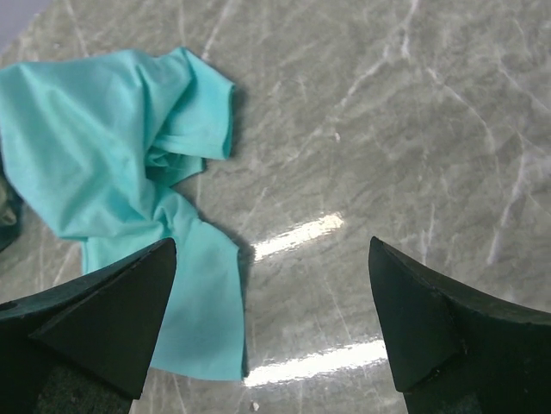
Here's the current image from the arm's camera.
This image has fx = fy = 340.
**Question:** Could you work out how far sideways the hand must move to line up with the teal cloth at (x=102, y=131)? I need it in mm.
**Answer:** Left by 174mm

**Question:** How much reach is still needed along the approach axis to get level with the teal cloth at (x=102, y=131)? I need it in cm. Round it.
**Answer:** 18cm

